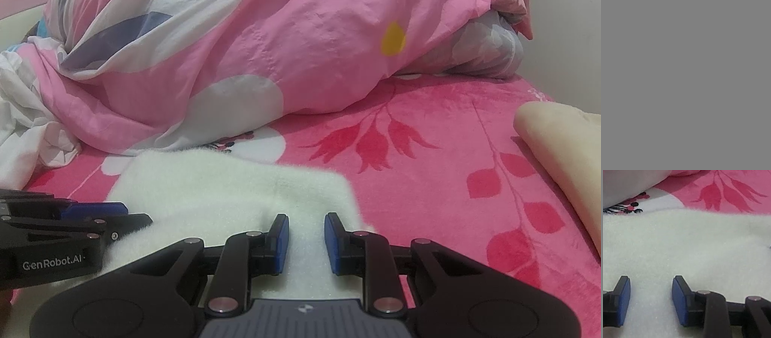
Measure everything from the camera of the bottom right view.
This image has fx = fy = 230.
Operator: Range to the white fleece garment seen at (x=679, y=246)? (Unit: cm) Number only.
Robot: 18.8
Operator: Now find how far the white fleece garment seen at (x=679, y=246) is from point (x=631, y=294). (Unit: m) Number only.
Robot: 0.058
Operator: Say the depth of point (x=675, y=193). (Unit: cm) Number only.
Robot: 33.8
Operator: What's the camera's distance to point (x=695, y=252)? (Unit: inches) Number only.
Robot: 7.4
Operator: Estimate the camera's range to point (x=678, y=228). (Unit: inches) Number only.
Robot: 7.7
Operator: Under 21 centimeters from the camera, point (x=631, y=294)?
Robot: yes
